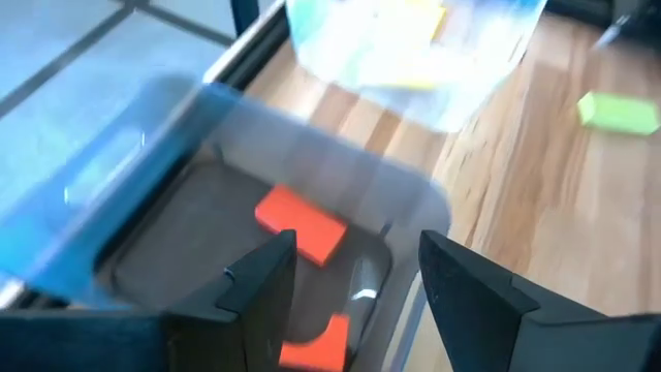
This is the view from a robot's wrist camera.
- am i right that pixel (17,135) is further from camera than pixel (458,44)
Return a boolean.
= true
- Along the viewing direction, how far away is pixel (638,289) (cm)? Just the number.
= 24.5
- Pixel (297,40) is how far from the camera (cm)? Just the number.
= 30.9
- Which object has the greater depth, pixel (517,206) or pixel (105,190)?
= pixel (517,206)
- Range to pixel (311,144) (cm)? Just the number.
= 21.0
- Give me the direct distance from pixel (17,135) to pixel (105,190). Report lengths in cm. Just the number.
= 156.4
